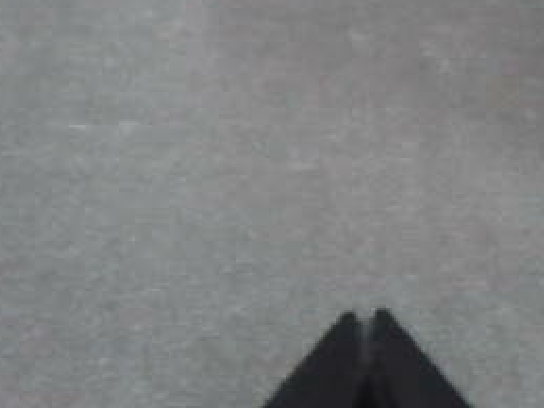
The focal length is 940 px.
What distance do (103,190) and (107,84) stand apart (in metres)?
0.071

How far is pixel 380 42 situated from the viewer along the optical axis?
1.361ft

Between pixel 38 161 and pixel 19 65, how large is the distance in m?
0.073

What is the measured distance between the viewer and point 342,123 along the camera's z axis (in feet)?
1.204

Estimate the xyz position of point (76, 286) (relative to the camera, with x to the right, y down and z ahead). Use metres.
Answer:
(-0.060, 0.025, 0.303)

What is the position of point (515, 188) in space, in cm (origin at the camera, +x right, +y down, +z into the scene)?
(8.7, -0.5, 33.2)

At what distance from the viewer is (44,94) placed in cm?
39.0

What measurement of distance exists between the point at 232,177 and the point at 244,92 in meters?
0.058

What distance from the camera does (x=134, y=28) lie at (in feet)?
1.413

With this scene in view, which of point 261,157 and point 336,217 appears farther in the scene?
point 261,157

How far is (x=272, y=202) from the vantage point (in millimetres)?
330

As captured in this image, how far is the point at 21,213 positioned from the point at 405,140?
0.139 metres

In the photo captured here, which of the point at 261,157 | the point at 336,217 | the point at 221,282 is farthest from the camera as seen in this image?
the point at 261,157

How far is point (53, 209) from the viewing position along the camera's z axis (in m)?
0.332

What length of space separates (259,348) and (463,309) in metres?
0.063

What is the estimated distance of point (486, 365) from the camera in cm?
27.1

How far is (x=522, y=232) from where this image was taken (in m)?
0.314

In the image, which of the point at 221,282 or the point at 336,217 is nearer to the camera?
the point at 221,282

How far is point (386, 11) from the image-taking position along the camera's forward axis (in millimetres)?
438

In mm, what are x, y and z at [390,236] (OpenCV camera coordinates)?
(39, 11, 314)

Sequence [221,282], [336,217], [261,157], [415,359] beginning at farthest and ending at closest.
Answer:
[261,157]
[336,217]
[221,282]
[415,359]

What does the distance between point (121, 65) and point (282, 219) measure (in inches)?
4.89

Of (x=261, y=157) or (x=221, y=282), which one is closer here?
(x=221, y=282)
